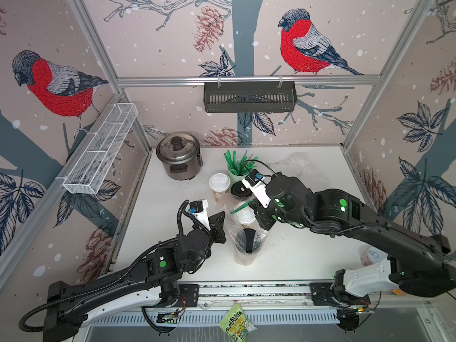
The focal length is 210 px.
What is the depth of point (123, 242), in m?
0.891
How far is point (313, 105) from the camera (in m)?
1.085
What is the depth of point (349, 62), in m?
0.916
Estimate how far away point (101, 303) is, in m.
0.480
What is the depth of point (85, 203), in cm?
78.2
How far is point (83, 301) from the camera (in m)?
0.451
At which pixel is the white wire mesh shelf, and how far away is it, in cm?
(84, 173), 71.9 cm
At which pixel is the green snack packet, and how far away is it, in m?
(234, 322), 0.692 m
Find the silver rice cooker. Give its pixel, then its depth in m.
(180, 158), 0.945 m
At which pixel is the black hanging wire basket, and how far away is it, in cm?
(220, 97), 96.1 cm
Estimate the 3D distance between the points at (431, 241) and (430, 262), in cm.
4.7
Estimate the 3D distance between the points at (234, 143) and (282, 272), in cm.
74.5
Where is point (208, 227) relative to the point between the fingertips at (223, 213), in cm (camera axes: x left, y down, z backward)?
4.2, 2.2, 8.7
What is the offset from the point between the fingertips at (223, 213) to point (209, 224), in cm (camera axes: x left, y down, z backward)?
3.8, 0.9, 10.0
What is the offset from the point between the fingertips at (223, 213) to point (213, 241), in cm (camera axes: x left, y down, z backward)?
2.4, 6.0, 9.5
